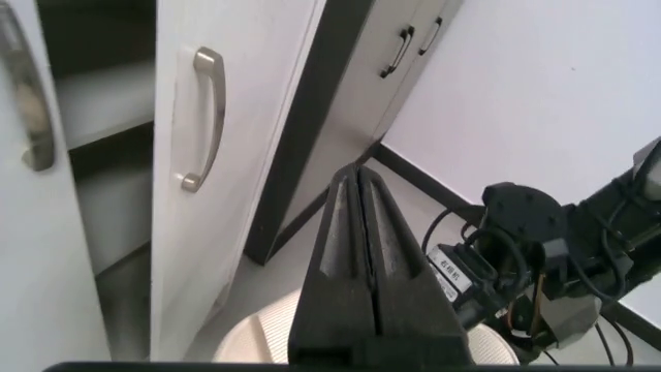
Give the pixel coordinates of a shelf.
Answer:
(103, 98)

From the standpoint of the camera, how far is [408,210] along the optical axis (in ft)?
4.36

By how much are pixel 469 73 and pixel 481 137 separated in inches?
9.28

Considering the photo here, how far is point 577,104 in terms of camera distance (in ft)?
3.40

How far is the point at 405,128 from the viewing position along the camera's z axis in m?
1.35

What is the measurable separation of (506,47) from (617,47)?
28.1cm

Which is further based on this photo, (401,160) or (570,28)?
(401,160)

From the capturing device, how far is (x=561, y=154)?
1.12 meters

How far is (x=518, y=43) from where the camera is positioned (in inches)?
40.53

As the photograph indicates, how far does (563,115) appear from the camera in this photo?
106.6 cm

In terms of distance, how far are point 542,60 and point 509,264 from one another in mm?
1015

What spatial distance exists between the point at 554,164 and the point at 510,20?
19.79 inches

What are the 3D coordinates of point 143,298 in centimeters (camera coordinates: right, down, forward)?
(-37.1, 21.8, 66.8)

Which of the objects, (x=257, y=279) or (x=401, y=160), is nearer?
(x=257, y=279)

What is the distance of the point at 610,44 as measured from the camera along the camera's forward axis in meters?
0.93

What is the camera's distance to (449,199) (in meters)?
1.40

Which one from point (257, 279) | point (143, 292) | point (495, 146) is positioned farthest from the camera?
point (495, 146)

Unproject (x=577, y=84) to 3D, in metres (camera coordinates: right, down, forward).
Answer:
(0.760, -0.319, 1.010)
